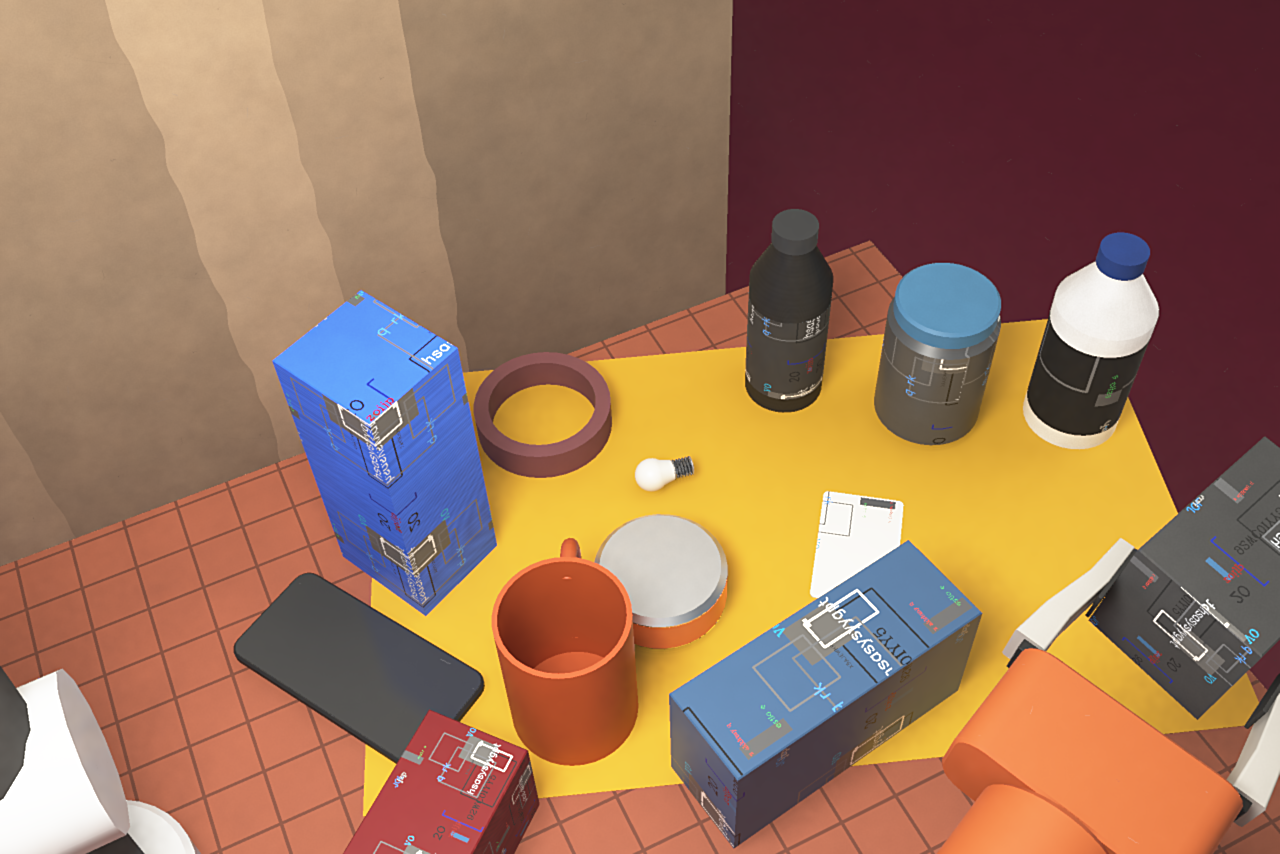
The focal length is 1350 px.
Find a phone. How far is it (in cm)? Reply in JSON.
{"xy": [355, 665], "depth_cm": 84.0}
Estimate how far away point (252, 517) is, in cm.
92.6
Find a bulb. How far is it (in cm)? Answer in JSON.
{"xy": [662, 472], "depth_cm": 91.5}
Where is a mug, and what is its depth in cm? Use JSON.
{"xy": [567, 636], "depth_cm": 83.1}
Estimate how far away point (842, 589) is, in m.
0.767
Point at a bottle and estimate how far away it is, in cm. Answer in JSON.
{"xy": [1092, 346], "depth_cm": 86.3}
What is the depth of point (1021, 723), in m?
0.593
